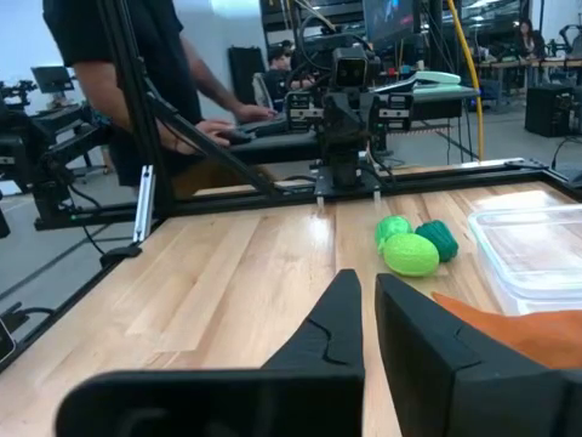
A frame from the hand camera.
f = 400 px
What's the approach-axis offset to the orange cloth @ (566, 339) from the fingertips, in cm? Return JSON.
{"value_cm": 12.3}
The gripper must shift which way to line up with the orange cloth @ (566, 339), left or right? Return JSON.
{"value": "right"}
